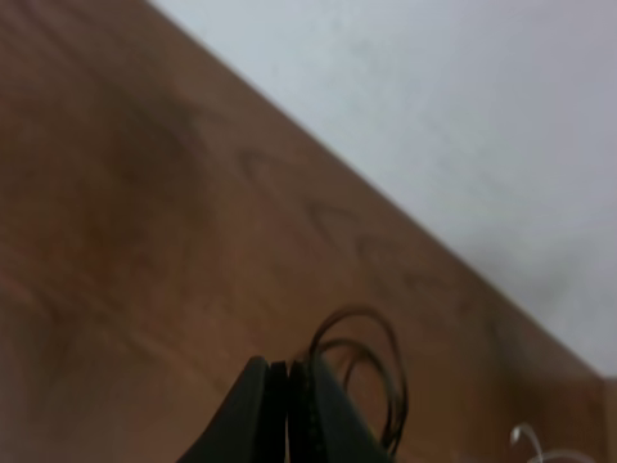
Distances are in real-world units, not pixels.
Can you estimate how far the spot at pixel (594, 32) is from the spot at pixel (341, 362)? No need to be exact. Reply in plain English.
The straight-line distance between the spot at pixel (341, 362) and the spot at pixel (594, 32) is 424 mm.

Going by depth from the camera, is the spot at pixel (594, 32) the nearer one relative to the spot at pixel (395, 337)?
Yes

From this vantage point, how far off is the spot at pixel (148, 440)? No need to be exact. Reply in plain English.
From where the picture was taken, the spot at pixel (148, 440) is about 355 mm away.

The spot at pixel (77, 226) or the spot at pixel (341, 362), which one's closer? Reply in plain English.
Of the spot at pixel (341, 362) and the spot at pixel (77, 226), the one in front from the camera's view is the spot at pixel (77, 226).

